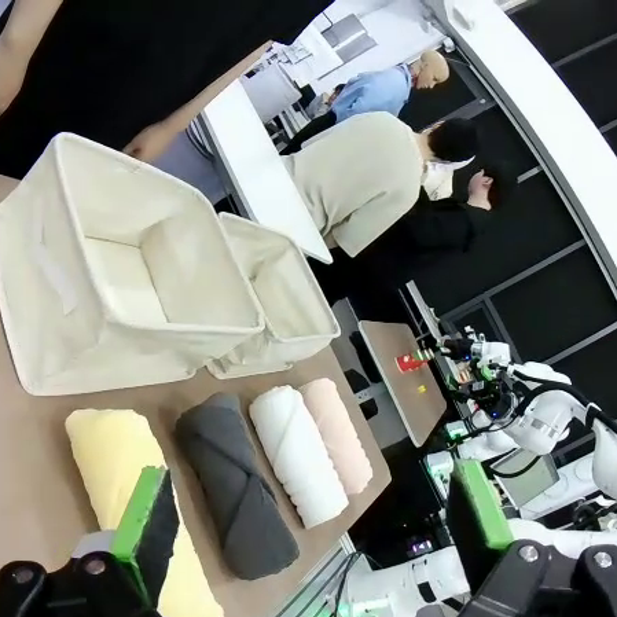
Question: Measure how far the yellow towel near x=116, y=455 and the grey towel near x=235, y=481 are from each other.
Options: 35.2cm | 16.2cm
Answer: 16.2cm

